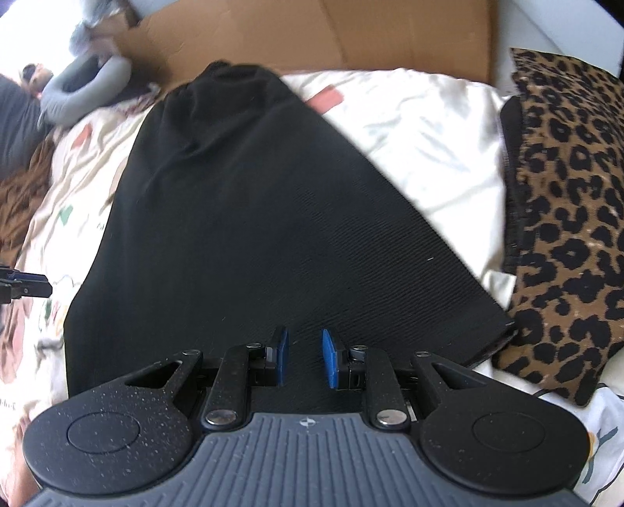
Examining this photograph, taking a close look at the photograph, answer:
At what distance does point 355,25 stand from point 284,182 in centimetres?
28.3

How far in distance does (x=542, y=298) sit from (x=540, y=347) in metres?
0.04

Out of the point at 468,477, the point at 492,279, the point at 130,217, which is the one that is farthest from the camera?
the point at 130,217

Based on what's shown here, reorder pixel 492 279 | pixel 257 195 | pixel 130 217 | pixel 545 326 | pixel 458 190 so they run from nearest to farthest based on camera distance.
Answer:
pixel 545 326, pixel 492 279, pixel 458 190, pixel 257 195, pixel 130 217

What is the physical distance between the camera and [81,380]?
0.20 metres

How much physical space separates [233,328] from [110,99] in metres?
0.69

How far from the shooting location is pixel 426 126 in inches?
10.26

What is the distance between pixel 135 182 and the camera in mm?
315

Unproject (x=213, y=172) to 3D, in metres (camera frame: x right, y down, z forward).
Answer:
(-0.106, -0.103, 0.296)

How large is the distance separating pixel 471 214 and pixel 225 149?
0.883 feet

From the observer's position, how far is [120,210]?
0.31 metres

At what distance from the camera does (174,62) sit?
53.8 cm

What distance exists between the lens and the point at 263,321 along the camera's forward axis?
0.20 m

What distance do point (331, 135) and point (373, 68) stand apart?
21.3 centimetres

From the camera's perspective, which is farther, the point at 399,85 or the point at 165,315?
the point at 399,85

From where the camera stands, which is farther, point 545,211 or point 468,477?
point 545,211

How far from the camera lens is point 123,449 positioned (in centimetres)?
4.1

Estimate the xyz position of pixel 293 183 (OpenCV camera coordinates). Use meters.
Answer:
(-0.015, -0.075, 0.257)

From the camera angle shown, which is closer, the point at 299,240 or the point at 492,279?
the point at 492,279

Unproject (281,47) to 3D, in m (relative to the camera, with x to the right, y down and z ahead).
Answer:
(-0.050, -0.383, 0.401)

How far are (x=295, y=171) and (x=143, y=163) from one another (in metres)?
0.23

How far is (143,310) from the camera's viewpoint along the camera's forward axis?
23.5 centimetres

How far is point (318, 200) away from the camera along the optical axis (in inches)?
9.51
